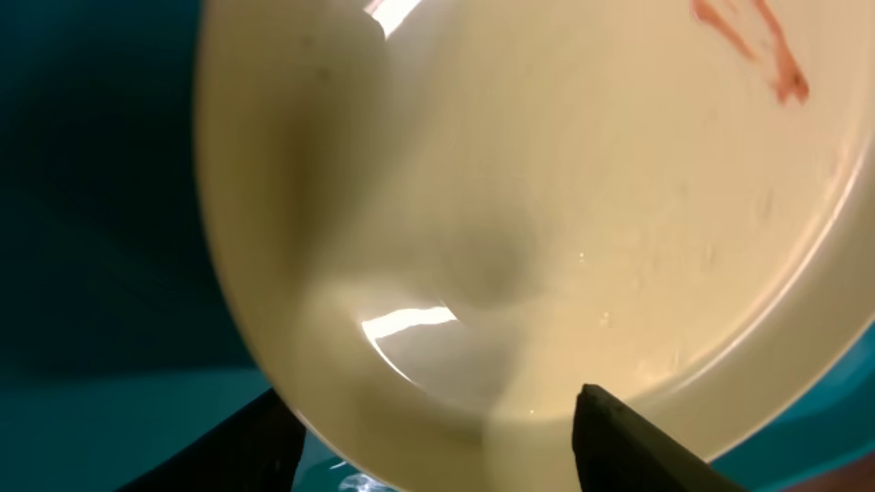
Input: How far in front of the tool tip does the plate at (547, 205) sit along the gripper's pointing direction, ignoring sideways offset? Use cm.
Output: roughly 2.9cm
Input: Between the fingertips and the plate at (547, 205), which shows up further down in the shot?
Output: the fingertips
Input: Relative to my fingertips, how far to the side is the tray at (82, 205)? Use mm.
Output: 63mm to the left
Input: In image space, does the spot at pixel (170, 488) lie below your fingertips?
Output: yes
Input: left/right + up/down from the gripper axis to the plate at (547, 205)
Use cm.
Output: 2.6cm to the right, 3.4cm up
